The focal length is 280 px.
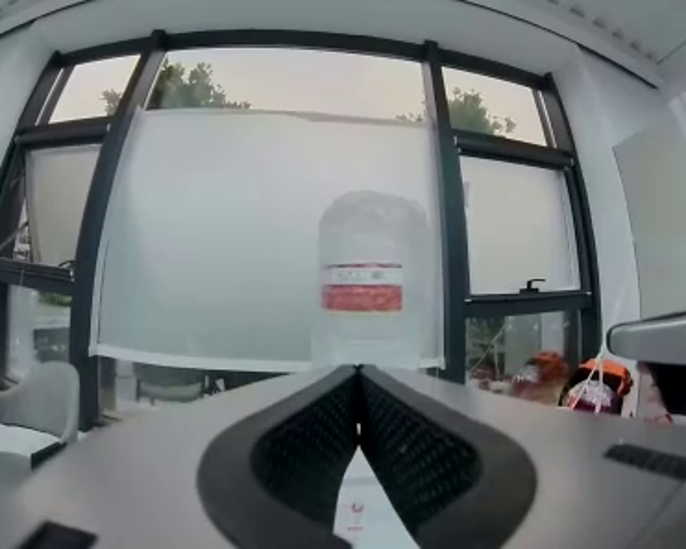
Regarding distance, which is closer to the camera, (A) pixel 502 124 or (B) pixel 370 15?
(B) pixel 370 15

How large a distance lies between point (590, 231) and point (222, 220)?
191.5 centimetres

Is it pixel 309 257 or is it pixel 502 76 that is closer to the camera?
pixel 309 257

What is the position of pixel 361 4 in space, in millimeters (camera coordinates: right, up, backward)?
(89, 1440, -1082)

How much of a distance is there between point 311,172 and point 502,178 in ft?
3.24

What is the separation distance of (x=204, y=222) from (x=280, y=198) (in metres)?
0.36

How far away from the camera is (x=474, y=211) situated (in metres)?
1.25

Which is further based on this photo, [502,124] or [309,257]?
[502,124]

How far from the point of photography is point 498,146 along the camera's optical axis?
124.4 cm

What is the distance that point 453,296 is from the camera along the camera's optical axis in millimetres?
1152

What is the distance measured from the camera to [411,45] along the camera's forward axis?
1.31m

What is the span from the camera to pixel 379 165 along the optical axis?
1.25m

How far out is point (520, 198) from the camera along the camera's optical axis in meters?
1.28

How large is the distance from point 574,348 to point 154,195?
236.8cm

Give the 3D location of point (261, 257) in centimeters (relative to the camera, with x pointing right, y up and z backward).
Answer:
(-35.1, 6.7, -118.1)

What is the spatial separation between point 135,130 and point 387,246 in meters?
1.51

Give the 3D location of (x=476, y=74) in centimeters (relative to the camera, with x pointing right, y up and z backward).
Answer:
(86.1, 126.3, -139.9)

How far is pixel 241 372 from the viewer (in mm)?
1253

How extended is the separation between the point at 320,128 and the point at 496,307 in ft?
3.94

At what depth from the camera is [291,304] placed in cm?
117.8

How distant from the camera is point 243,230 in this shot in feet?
3.88
